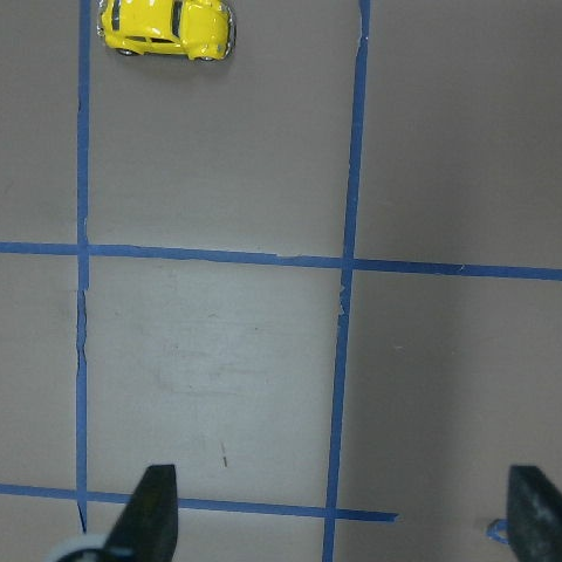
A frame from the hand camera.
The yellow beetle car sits 0.437m from the camera.
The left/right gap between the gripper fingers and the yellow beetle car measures 0.119m left.
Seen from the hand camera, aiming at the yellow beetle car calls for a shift up.
